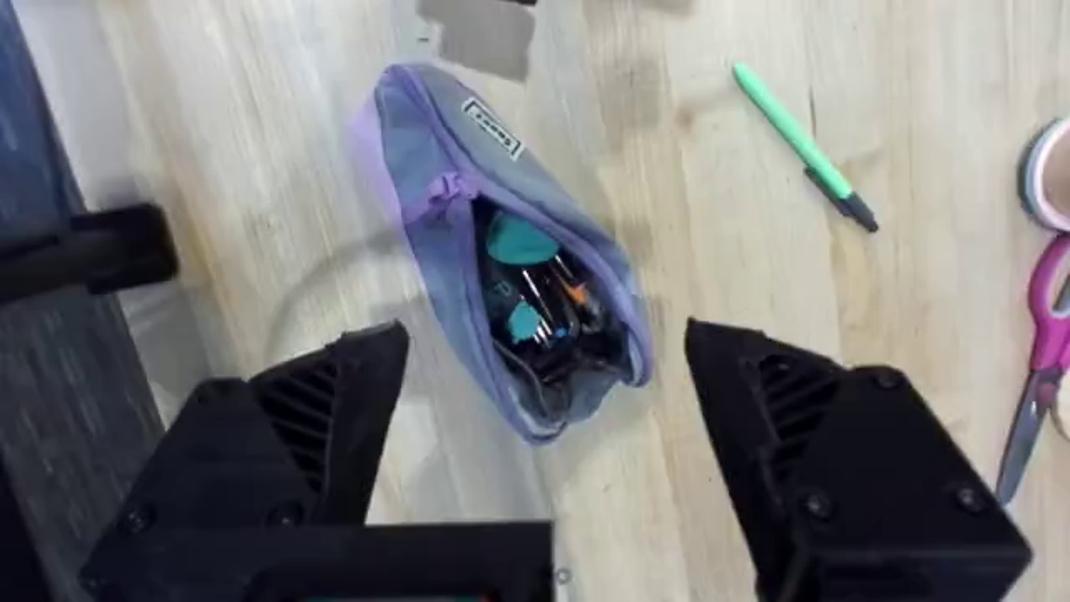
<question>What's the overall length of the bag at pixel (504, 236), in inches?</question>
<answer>8.3 inches.</answer>
